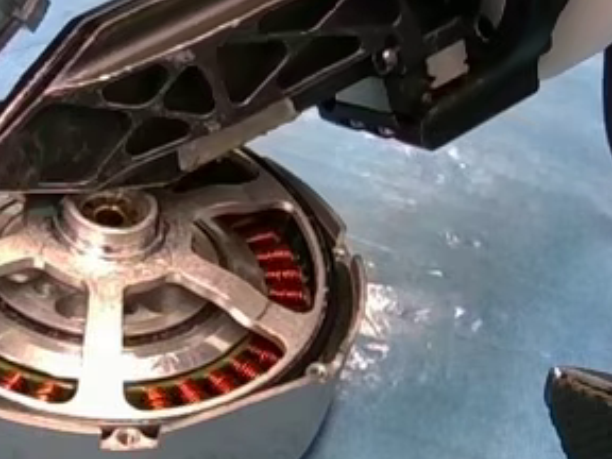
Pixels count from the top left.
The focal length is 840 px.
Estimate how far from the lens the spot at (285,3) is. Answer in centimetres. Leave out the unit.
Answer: 13.7
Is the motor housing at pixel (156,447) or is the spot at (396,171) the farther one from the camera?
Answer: spot at (396,171)
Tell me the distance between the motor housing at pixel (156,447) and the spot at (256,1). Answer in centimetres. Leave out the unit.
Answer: 7.2
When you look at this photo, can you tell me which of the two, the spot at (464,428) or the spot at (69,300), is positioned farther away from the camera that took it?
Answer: spot at (464,428)
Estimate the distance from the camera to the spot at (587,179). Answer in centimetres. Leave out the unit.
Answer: 28.9
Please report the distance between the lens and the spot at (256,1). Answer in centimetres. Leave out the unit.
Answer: 13.7
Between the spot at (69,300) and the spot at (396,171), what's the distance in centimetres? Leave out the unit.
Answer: 15.3
